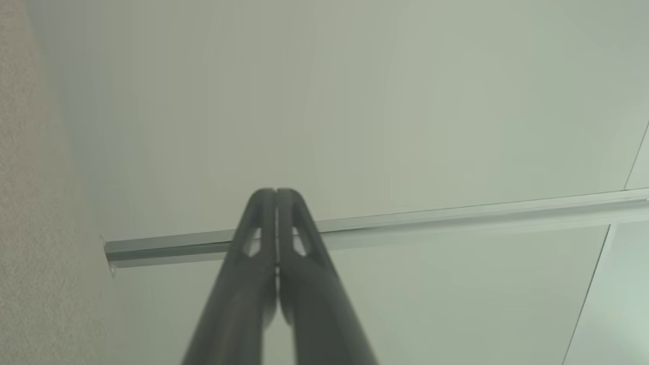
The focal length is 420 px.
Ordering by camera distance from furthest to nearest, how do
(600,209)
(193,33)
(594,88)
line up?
(600,209)
(594,88)
(193,33)

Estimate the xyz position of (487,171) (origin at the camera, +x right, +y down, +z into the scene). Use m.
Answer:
(0.223, -0.016, 0.605)

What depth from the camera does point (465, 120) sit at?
1.855 ft

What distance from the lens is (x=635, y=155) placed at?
0.62 m

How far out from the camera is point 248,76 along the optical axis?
514 mm

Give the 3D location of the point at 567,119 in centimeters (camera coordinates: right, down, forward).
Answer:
(31.9, -8.4, 57.8)

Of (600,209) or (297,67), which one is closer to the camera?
(297,67)

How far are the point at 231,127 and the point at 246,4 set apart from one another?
15.9cm

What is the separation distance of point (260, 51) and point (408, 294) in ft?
1.51

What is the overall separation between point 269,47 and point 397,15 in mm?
156

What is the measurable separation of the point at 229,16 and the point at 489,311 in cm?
62.4

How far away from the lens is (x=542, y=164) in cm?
61.1

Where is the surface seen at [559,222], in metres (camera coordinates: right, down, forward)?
(0.358, 0.060, 0.686)

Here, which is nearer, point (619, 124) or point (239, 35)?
point (239, 35)

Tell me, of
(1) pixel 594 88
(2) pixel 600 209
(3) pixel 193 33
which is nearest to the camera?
(3) pixel 193 33

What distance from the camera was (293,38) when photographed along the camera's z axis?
496mm

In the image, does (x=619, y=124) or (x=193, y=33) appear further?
(x=619, y=124)

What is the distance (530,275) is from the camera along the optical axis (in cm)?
72.2

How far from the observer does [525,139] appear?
0.59 meters

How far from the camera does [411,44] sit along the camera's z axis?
1.672 feet

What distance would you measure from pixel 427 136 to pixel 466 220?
171 millimetres

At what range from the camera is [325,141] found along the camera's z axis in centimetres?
56.0

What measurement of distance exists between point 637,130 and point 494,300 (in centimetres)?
33.2
